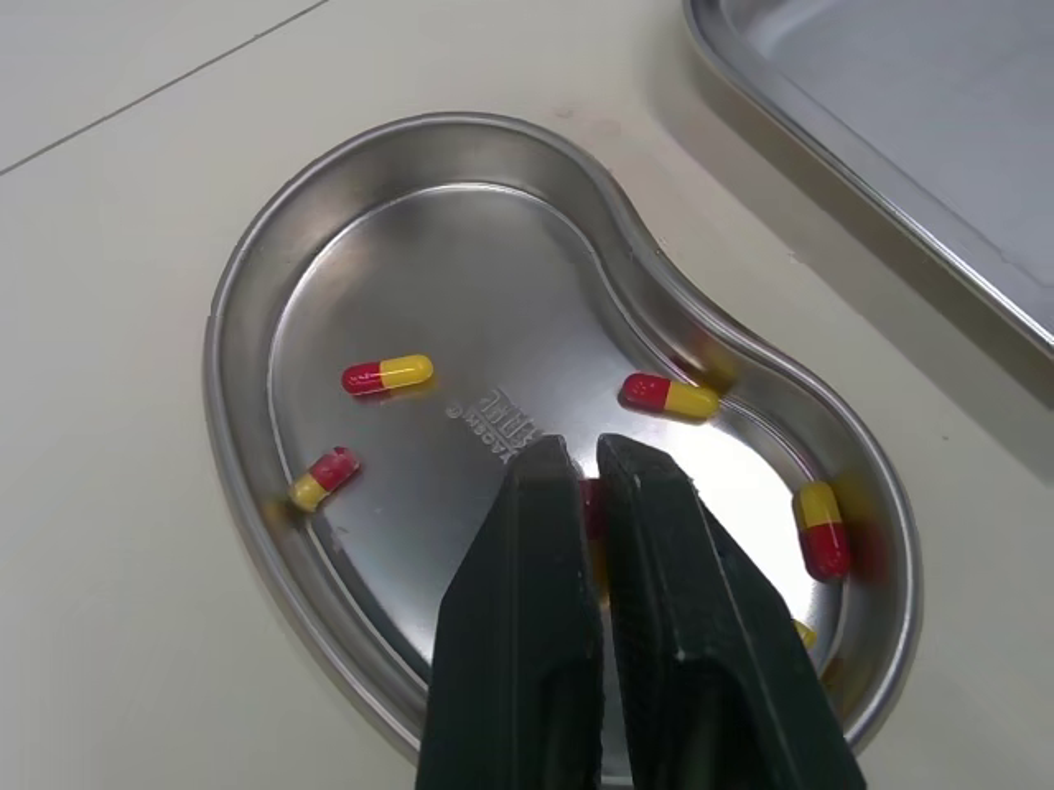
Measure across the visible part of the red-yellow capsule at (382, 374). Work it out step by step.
True span ≈ 2.3 cm
Edge pixels: (342, 383), (431, 365)
Span in pixels = √((431 − 342)² + (383 − 365)²) = 91 px
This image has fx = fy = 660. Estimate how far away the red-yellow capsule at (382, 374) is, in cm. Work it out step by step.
Distance = focal length × true span ÷ span in pixels = 660 × 2.3 ÷ 91 = 16.7 cm
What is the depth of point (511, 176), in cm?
18.3
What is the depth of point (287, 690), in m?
0.146
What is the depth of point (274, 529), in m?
0.142
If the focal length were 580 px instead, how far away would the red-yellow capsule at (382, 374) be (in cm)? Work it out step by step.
Distance = focal length × true span ÷ span in pixels = 580 × 2.3 ÷ 91 = 14.7 cm
